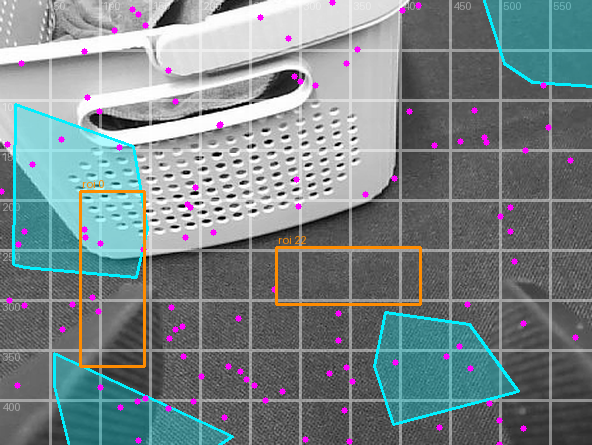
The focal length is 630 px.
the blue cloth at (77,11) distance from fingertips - 45 cm
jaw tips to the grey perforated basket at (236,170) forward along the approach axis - 26 cm
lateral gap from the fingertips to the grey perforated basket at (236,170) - 5 cm to the left
